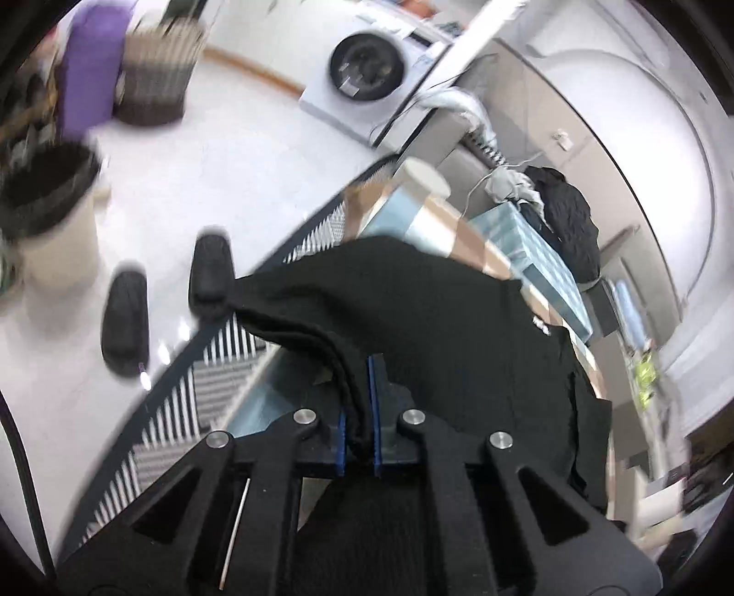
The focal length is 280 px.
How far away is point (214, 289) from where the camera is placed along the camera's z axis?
2.308ft

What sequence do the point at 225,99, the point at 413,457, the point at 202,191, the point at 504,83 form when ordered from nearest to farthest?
1. the point at 413,457
2. the point at 202,191
3. the point at 225,99
4. the point at 504,83

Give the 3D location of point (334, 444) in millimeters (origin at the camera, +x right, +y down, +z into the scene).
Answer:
(-6, 44, 72)

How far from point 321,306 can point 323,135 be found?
192.8 cm

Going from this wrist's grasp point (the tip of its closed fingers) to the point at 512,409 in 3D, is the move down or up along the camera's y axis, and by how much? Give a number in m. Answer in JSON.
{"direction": "down", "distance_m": 0.090}

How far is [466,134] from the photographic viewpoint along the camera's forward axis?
160.6 cm

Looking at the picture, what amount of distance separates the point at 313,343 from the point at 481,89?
2366 millimetres

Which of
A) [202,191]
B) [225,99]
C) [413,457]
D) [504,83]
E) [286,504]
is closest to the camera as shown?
[286,504]

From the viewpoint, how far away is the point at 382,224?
365 mm

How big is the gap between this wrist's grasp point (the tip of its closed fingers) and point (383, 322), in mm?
72

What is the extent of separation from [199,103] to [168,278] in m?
1.353

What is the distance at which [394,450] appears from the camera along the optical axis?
0.070m

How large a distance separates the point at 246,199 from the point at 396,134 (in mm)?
1338

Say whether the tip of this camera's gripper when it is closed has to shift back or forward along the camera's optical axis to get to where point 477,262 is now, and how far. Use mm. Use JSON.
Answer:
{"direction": "forward", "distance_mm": 309}

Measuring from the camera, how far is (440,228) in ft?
1.458

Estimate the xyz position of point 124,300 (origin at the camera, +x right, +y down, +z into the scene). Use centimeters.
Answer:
(-59.7, 2.8, 54.7)

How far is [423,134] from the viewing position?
63.68 inches

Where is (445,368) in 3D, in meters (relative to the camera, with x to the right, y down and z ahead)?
(0.073, 0.065, 0.219)

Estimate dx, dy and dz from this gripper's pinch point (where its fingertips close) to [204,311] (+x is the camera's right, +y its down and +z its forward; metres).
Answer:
(-0.412, 0.026, 0.562)

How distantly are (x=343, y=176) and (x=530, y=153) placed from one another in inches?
71.61

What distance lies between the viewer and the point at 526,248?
45.75 inches

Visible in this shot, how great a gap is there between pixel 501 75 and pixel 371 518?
9.630 feet

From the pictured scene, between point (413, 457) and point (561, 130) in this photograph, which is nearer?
point (413, 457)

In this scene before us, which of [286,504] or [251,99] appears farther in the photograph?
[251,99]

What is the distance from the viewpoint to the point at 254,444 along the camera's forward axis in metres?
0.068

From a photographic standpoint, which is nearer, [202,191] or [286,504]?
[286,504]

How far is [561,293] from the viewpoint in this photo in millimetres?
1138
